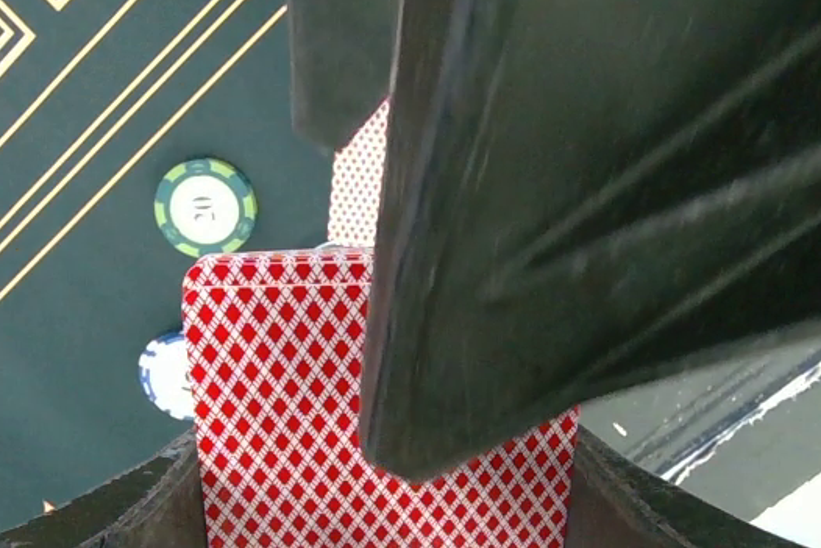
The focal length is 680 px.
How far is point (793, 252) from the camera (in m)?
0.070
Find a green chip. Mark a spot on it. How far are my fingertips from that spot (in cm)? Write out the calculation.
Where the fingertips would meet: at (396, 421), depth: about 14.9 cm
Green chip: at (203, 194), depth: about 27.2 cm
Ahead = object depth - fingertip depth = 27.2 - 14.9 = 12.3 cm
Right of the fingertips: about -7.9 cm
Down from the fingertips: about -7.7 cm
Total distance = sqrt(ahead^2 + right^2 + down^2) = sqrt(12.3^2 + (-7.9)^2 + (-7.7)^2) = 16.5 cm
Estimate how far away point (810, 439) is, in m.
0.332
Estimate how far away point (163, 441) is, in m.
0.316
